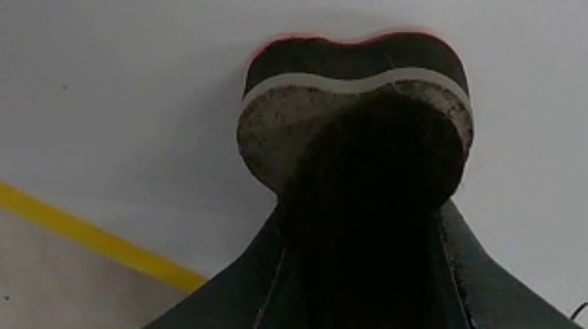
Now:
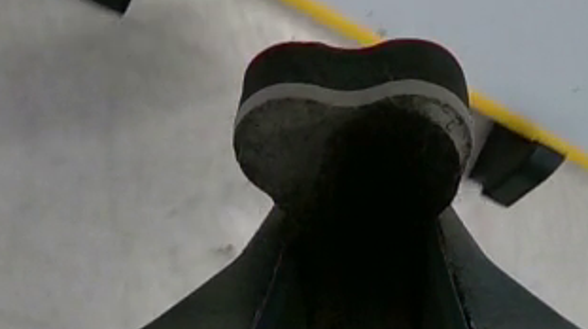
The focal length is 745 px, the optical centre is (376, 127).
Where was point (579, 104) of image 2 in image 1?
out of view
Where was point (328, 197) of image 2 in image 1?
moved
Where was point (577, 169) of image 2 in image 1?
out of view
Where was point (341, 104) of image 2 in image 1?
moved
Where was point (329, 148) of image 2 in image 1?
moved
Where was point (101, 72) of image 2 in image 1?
out of view
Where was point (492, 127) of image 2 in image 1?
out of view
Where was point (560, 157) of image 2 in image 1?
out of view
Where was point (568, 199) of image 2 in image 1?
out of view
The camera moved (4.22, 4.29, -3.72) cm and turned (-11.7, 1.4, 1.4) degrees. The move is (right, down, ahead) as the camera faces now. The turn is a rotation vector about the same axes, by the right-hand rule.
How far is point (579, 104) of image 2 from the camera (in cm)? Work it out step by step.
In image 1: out of view, so can't triangulate
Depth ≈ 25.0 cm
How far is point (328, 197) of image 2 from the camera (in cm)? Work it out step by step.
In image 1: it moved, so can't triangulate
Depth ≈ 11.8 cm
